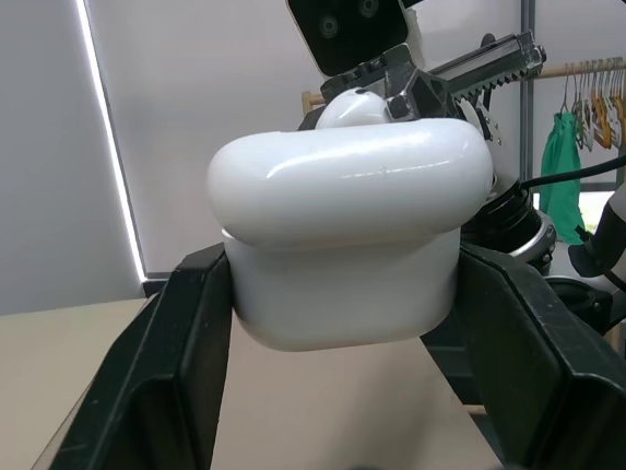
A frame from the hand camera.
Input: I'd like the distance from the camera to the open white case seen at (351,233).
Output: approximately 7.7 cm
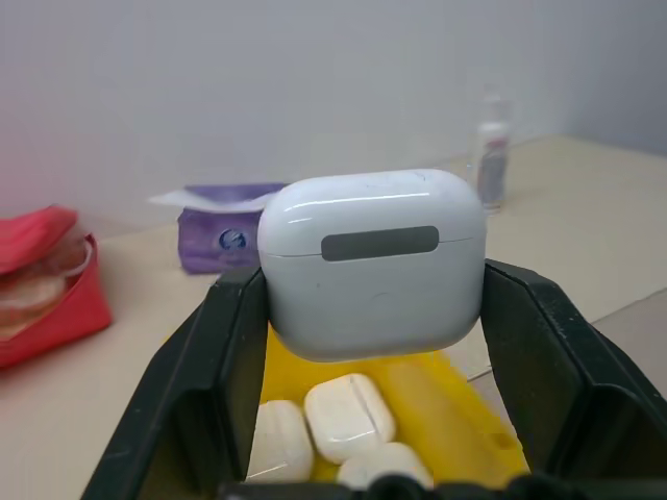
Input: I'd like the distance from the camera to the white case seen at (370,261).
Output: approximately 8.4 cm
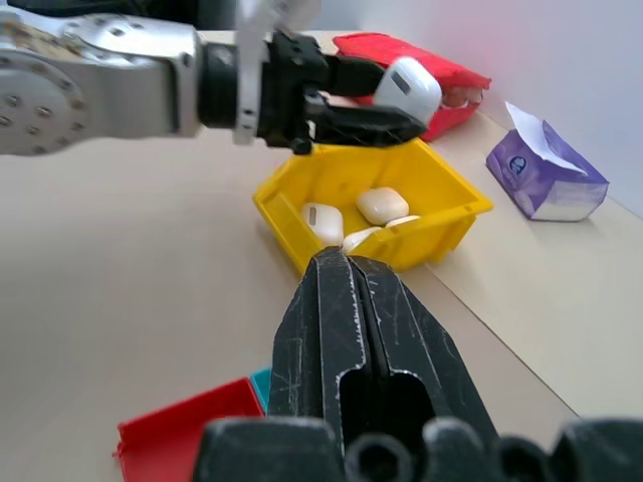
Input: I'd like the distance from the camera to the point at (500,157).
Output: approximately 52.4 cm
